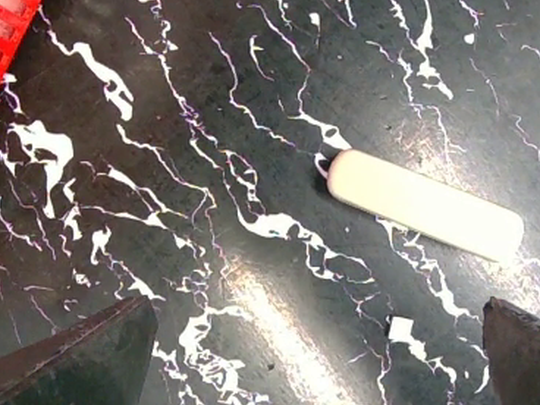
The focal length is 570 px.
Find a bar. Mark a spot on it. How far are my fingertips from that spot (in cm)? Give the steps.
Where the fingertips would meet: at (314, 311), depth ≈ 14.9 cm
Bar: at (424, 206), depth ≈ 29.2 cm
Forward = object depth - fingertip depth = 29.2 - 14.9 = 14.3 cm
Right of the fingertips ≈ 5.4 cm
Down from the fingertips ≈ -3.5 cm
Total distance = √(forward² + right² + down²) = √(14.3² + 5.4² + (-3.5)²) = 15.7 cm
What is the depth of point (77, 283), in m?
0.341
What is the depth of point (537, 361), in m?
0.112
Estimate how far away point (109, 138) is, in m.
0.334
